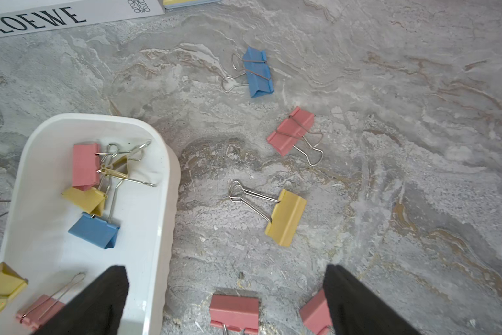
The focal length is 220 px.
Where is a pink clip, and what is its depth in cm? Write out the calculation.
Position in the image: (85, 176)
Edge pixels: (85, 190), (86, 144)
Size in the image = √((86 − 85)² + (190 − 144)²) = 46 px
Real size ≈ 5.2 cm
Depth = focal length × real size ÷ size in the image = 220 × 5.2 ÷ 46 = 24.9 cm
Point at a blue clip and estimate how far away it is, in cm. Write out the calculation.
Position in the image: (92, 229)
Edge pixels: (76, 222), (116, 239)
Size in the image = √((116 − 76)² + (239 − 222)²) = 43 px
Real size ≈ 5.1 cm
Depth = focal length × real size ÷ size in the image = 220 × 5.1 ÷ 43 = 26.1 cm
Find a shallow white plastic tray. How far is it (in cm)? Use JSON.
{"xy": [44, 253], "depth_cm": 24.8}
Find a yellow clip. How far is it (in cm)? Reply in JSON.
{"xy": [89, 199], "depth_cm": 25.2}
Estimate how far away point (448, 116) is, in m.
0.233
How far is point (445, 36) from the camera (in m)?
0.244
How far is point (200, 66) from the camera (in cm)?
28.1
